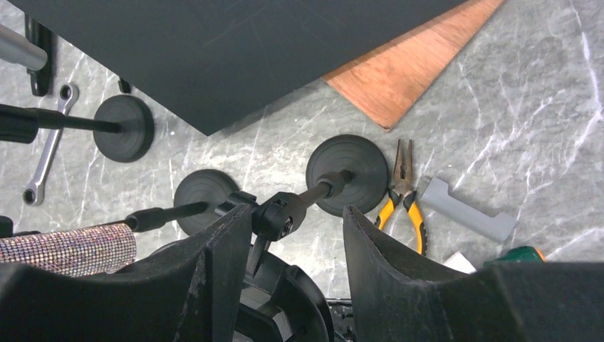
pixel (175, 159) to pixel (263, 178) straight line (millimeters) = 151
pixel (466, 122) ↔ pixel (447, 159) distance (millimeters) = 51
closer to camera (pixel (447, 159) vs pixel (263, 178)) = pixel (447, 159)
pixel (587, 124) depth estimate (millimeters) = 349
pixel (175, 159) vs pixel (220, 85) depth delta (millimeters) = 122
measured depth of pixel (466, 122) (millimeters) = 380
3D dist pixel (590, 187) to pixel (220, 85) (millimeters) = 442
camera depth of pixel (590, 187) (millimeters) = 350
